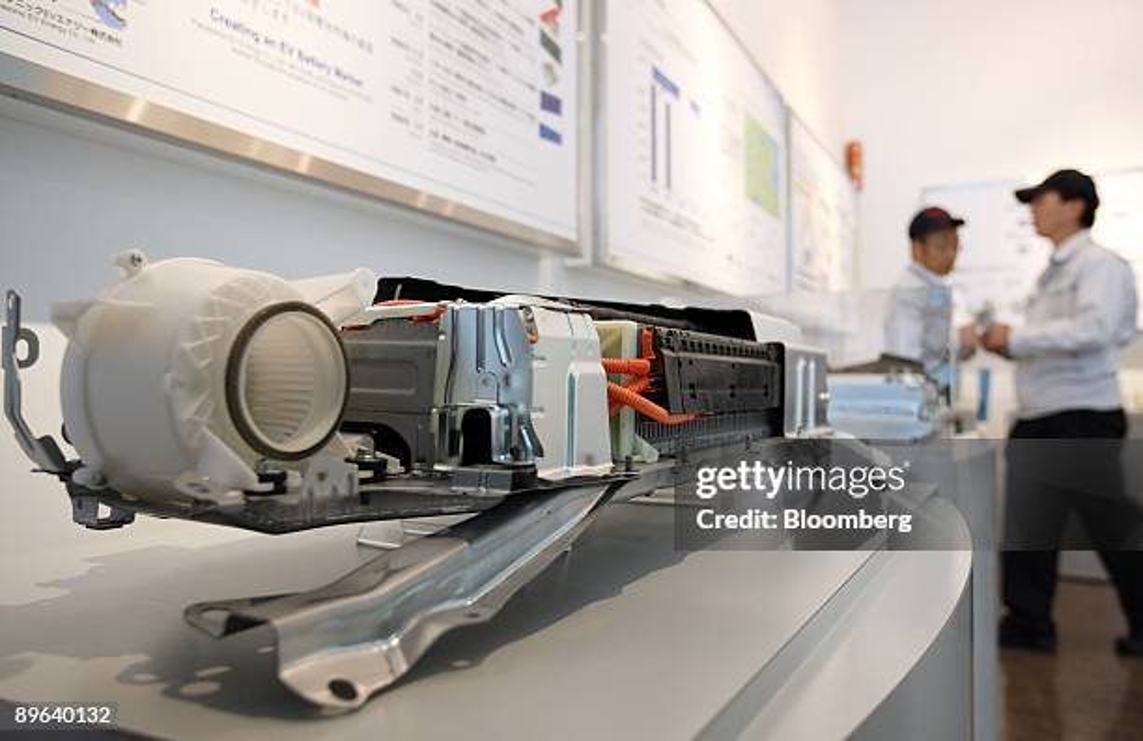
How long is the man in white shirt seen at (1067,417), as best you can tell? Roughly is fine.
180 centimeters

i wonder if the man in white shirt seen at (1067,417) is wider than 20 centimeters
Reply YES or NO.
YES

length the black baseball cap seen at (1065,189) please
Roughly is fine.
30 centimeters

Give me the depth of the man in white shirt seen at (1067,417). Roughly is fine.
416 centimeters

